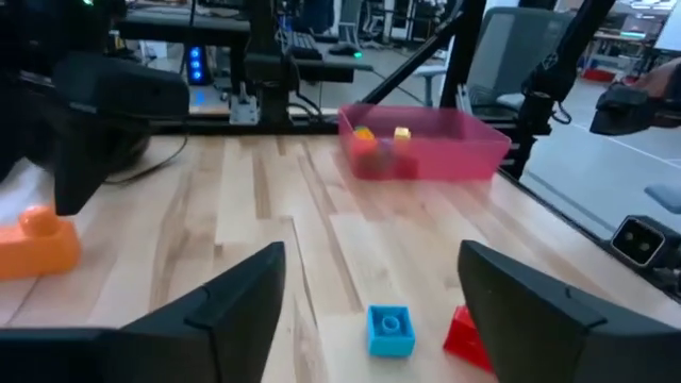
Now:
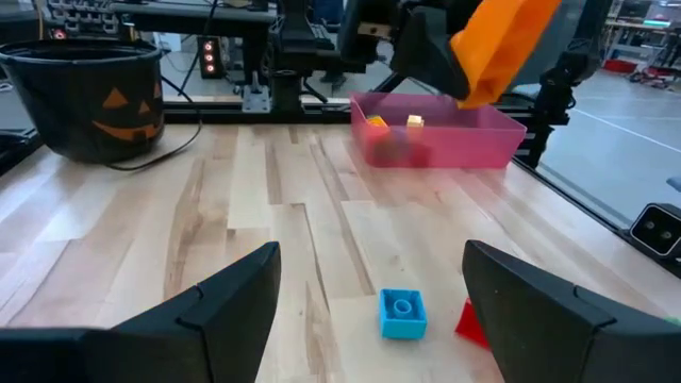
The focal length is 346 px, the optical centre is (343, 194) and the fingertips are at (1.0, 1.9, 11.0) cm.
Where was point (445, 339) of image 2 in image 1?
[433, 357]
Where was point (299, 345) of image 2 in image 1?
[287, 363]
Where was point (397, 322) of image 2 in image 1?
[385, 339]
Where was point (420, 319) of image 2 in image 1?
[408, 336]
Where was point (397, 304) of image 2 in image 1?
[385, 321]
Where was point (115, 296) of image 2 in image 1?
[99, 314]
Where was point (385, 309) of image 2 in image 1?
[373, 325]
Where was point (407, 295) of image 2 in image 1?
[394, 311]
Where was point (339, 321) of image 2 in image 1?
[327, 339]
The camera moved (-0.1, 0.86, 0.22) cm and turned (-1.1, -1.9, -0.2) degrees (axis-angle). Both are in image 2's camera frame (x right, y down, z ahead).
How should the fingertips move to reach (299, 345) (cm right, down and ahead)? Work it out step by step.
Same point in image 1: (287, 363)
Lens distortion: small
Without the rotation = (287, 363) rotated by (1.1, 1.9, 0.2) degrees = (299, 354)
Parallax in y = 354 - 345 = 9 px, too small to triangulate
Depth by eye ≈ 25.0 cm
Right of the camera = (x - centre x) * depth / focal length = (299 - 343) * 25.0 / 346 = -3.2 cm
Down from the camera = (y - centre y) * depth / focal length = (345 - 194) * 25.0 / 346 = 10.9 cm
From the fingertips = (right, down, depth) - fingertips = (-3.2, 10.9, 25.0) - (1.0, 1.9, 11.0) = (-4.2, 9.0, 14.0) cm
If I closed now, would that point be between the fingertips? no
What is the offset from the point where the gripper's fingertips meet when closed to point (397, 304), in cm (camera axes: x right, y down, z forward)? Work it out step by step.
Same point in image 1: (385, 321)
Lens distortion: small
Without the rotation = (385, 321) rotated by (1.1, 1.9, 0.2) degrees = (396, 314)
Parallax in y = 314 - 304 = 10 px
Pixels from centre = 314 - 194 = 120 px
Depth = (focal length * move down - pixels from centre * move ahead) / parallax = (346 * 0.86 - 120 * 0.22) / 10 = (297.56 - 26.4) / 10 = 271.16 / 10 = 27.1 cm
Right of the camera = (x - centre x) * depth / focal length = (397 - 343) * 27.1 / 346 = 4.2 cm
Down from the camera = (y - centre y) * depth / focal length = (304 - 194) * 27.1 / 346 = 8.6 cm
From the fingertips = (right, down, depth) - fingertips = (4.2, 8.6, 27.1) - (1.0, 1.9, 11.0) = (3.2, 6.7, 16.1) cm
If I closed now, would that point be between the fingertips? no
